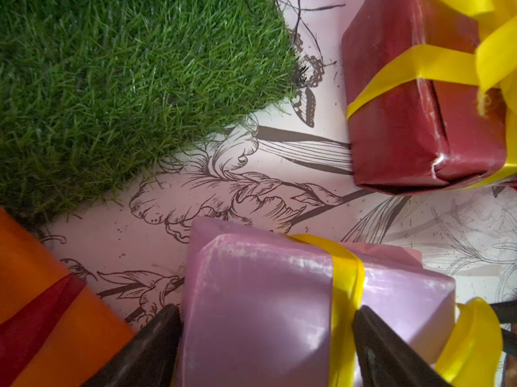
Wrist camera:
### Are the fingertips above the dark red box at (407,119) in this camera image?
no

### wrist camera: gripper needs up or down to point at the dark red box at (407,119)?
up

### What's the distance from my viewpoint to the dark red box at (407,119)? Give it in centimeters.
13.2 centimeters

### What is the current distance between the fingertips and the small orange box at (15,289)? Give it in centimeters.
10.2 centimeters

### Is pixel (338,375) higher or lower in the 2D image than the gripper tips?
lower

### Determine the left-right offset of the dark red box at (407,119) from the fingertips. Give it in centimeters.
8.3 centimeters right

